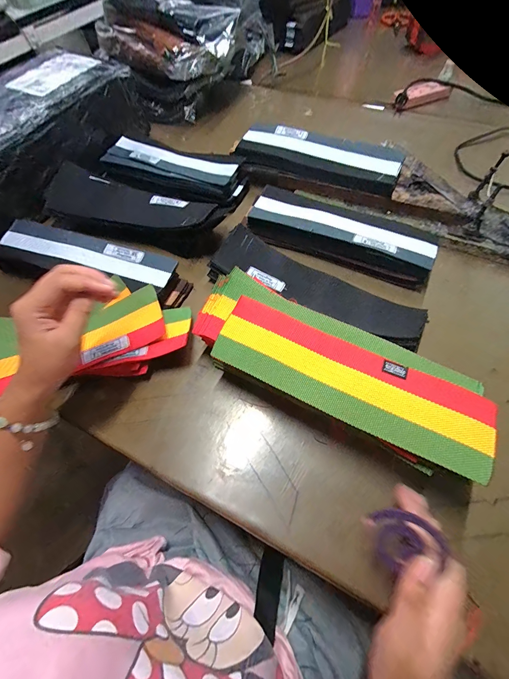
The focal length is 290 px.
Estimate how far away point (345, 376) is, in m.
0.288
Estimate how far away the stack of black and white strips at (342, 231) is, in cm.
45.0
